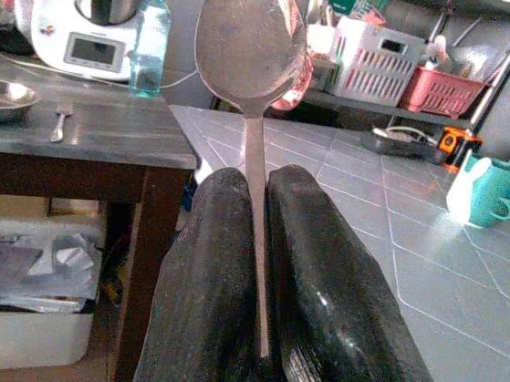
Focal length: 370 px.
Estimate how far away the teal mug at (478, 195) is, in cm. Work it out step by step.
Physical size ≈ 11.0 cm
Edges: (478, 154), (478, 227)
Size in the image = 227 - 154 = 73 px
Depth = focal length * physical size / size in the image = 370 * 11.0 / 73 = 55.8 cm
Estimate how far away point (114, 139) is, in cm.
55.2
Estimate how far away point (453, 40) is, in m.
1.29
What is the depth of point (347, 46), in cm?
94.4
